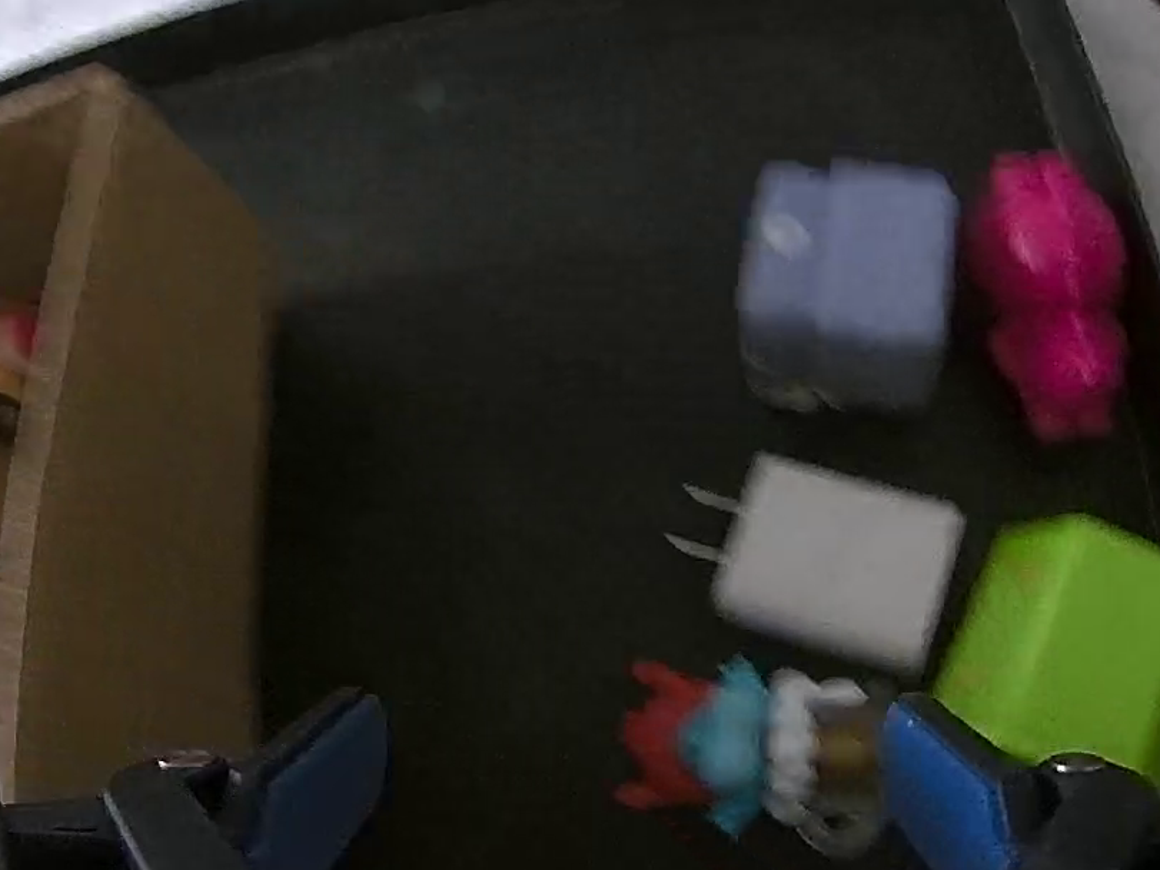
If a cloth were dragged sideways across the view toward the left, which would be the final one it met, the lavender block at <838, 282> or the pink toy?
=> the lavender block
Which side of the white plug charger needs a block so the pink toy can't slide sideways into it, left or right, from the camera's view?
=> right
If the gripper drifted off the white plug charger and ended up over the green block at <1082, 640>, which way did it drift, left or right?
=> right
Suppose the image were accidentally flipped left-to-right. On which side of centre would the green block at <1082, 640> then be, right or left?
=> left
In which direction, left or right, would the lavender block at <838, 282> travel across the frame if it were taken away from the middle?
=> right
